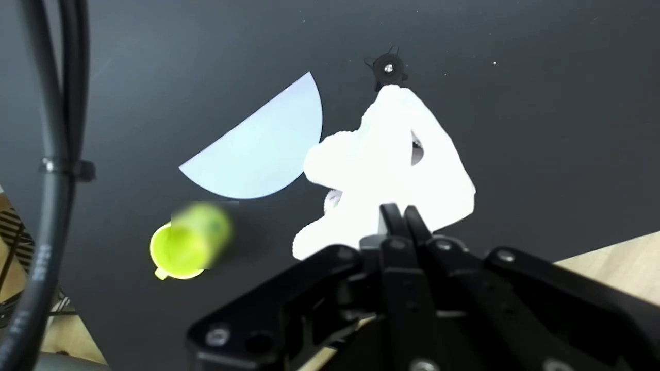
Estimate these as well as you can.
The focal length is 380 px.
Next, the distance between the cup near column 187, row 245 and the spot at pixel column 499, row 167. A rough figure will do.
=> 49 centimetres
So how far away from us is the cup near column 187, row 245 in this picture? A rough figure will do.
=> 58 centimetres
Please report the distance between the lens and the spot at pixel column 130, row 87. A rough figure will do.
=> 58 centimetres
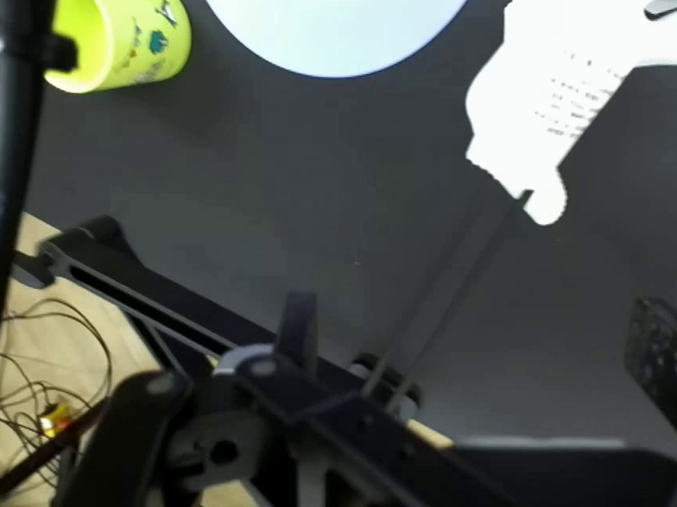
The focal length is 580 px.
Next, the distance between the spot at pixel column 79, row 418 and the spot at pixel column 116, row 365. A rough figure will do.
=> 29 centimetres
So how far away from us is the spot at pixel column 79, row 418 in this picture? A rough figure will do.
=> 209 centimetres
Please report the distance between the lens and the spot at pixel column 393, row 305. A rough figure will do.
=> 53 centimetres
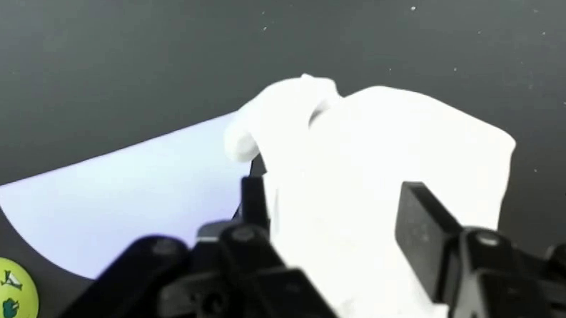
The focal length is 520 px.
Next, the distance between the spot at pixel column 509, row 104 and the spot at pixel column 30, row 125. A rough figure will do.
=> 42 centimetres
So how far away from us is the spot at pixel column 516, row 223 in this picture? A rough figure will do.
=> 44 centimetres
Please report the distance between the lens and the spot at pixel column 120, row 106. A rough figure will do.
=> 47 centimetres
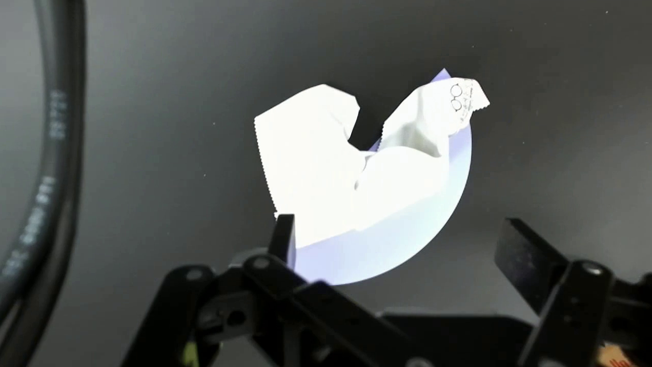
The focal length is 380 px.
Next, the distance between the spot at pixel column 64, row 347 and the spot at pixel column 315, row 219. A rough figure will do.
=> 31 centimetres
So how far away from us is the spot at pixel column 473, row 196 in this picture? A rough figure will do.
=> 38 centimetres
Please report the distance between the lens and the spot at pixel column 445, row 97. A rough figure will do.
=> 32 centimetres
